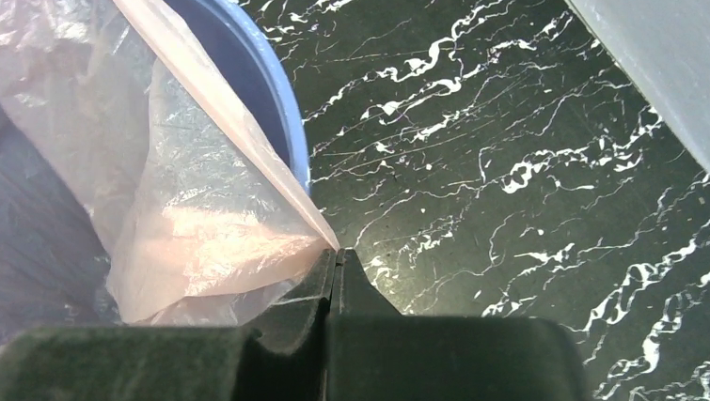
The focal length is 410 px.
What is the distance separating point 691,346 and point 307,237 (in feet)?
1.50

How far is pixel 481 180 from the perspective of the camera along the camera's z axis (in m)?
0.44

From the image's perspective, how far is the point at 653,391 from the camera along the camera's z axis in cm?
39.3

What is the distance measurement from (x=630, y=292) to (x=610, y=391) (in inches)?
3.98

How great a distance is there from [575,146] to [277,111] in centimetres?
39.3

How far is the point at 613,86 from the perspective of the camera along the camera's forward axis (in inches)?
18.25

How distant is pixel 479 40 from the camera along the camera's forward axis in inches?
18.81

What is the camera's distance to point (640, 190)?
1.433 feet

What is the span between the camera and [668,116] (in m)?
0.45

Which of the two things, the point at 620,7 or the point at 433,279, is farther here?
the point at 620,7

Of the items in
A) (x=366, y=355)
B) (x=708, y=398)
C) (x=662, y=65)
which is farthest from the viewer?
(x=662, y=65)

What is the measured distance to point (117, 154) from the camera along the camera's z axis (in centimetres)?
20.5

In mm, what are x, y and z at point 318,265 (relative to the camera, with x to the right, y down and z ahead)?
(-11, 19, 121)

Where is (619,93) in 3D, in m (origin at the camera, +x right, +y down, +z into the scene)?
(0.302, -0.122, 0.461)

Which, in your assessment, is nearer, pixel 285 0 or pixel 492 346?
pixel 492 346

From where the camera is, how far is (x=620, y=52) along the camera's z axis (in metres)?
0.47

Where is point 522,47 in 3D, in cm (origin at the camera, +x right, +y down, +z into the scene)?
(19.5, -17.9, 47.5)

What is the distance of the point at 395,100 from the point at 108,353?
45.2 centimetres

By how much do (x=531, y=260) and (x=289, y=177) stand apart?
348 mm

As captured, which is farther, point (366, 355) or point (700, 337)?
point (700, 337)

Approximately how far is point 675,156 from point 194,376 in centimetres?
55.7

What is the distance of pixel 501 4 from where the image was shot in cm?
48.8

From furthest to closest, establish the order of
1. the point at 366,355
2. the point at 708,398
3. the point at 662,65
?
the point at 662,65 > the point at 708,398 > the point at 366,355
